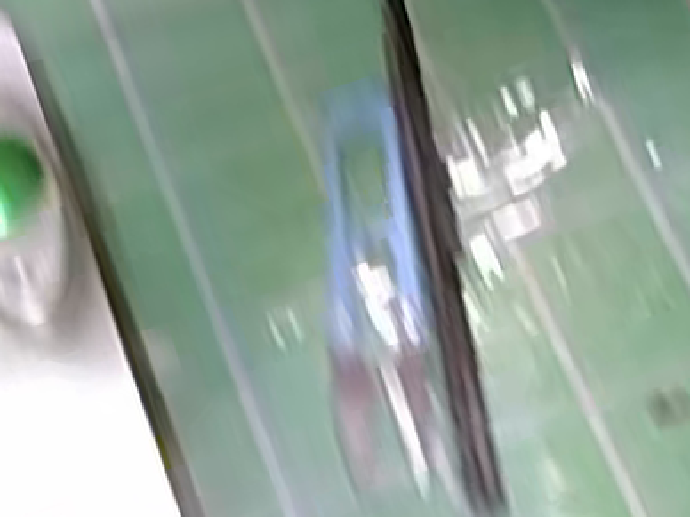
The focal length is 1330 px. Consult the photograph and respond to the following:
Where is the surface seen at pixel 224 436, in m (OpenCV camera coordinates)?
(-0.029, 0.043, 0.324)

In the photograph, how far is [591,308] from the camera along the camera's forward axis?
0.334 metres

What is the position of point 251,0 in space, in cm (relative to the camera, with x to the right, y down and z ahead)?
(-2.6, -7.1, 37.3)

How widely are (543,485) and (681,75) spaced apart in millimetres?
125

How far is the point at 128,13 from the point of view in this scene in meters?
0.372

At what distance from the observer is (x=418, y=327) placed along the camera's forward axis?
328 mm

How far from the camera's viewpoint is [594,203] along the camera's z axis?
347 millimetres

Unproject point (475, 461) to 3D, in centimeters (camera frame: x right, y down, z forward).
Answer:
(3.1, 4.8, 31.4)

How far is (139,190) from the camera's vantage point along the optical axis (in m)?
0.347

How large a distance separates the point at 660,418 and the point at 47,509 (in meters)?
0.147

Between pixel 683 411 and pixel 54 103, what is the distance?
0.592 ft

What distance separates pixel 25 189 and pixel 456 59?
0.408 ft

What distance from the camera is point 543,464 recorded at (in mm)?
317

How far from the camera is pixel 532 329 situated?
331 mm

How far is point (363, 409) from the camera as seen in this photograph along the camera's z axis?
32.2 centimetres

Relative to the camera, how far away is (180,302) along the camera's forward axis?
33.6 cm

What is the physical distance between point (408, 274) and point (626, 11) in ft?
0.356
